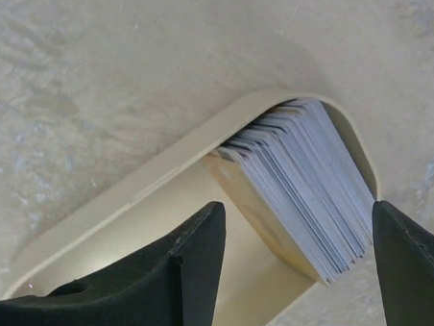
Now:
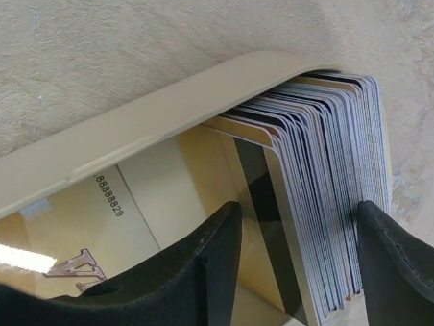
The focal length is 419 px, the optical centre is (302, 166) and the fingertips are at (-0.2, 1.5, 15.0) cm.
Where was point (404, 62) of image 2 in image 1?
[426, 70]
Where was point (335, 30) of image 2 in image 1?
[363, 51]
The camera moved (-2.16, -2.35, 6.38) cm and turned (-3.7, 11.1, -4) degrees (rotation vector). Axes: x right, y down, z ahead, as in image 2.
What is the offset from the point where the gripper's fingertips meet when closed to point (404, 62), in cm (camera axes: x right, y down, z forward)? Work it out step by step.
In image 1: (426, 70)
Lens distortion: small
Corrected for the turn = (426, 70) rotated by (3.7, -11.1, 4) degrees = (350, 51)
Disparity in x = 350 - 404 = -54 px
Pixels from centre = 350 - 302 = 48 px
Depth = (focal length · move right - pixels from centre · move ahead) / disparity = (419 · (-2.16) - 48 · 6.38) / (-54) = (-905.04 - 306.24) / (-54) = -1211.28 / (-54) = 22.4 cm
Right of the camera = (x - centre x) · depth / focal length = (404 - 302) · 22.4 / 419 = 5.5 cm
Down from the camera = (y - centre y) · depth / focal length = (62 - 166) · 22.4 / 419 = -5.6 cm
Offset = (right, down, depth) - fingertips = (5.5, -5.6, 22.4) - (-0.2, 1.5, 15.0) = (5.7, -7.1, 7.4) cm
If I closed now, would that point be between the fingertips? no
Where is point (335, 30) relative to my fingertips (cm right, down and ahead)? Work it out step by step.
In image 1: (363, 51)
Lens distortion: small
Corrected for the turn = (363, 51) rotated by (3.7, -11.1, 4) degrees = (291, 25)
Disparity in x = 291 - 335 = -44 px
Pixels from centre = 291 - 302 = -11 px
Depth = (focal length · move right - pixels from centre · move ahead) / disparity = (419 · (-2.16) - (-11) · 6.38) / (-44) = (-905.04 - (-70.18)) / (-44) = -834.86 / (-44) = 19.0 cm
Right of the camera = (x - centre x) · depth / focal length = (335 - 302) · 19.0 / 419 = 1.5 cm
Down from the camera = (y - centre y) · depth / focal length = (30 - 166) · 19.0 / 419 = -6.2 cm
Offset = (right, down, depth) - fingertips = (1.5, -6.2, 19.0) - (-0.2, 1.5, 15.0) = (1.7, -7.7, 4.0) cm
If I closed now, would that point be between the fingertips? no
